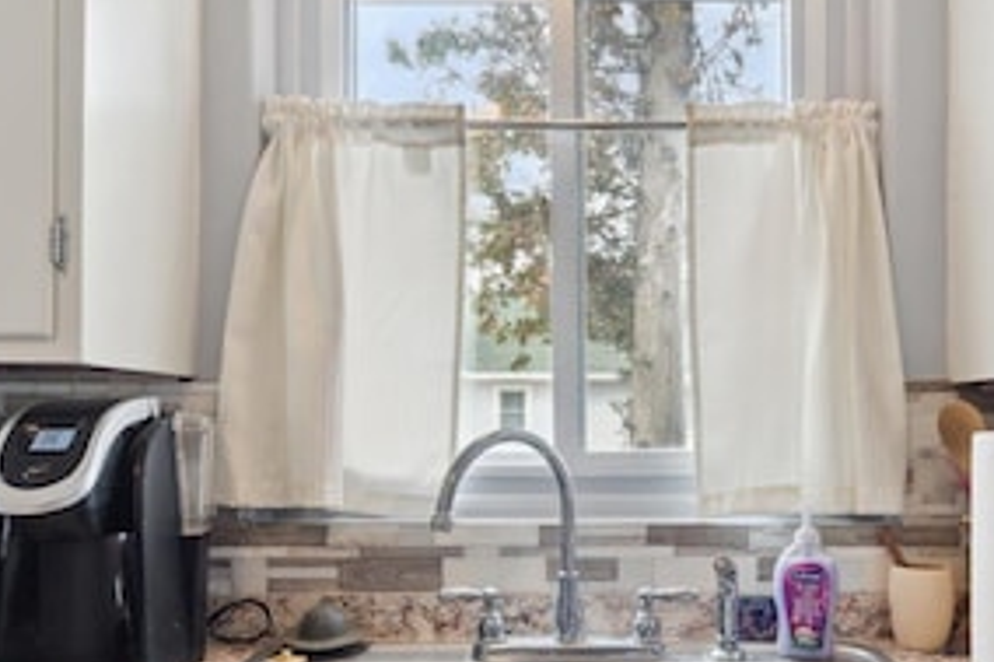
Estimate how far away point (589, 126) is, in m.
1.466
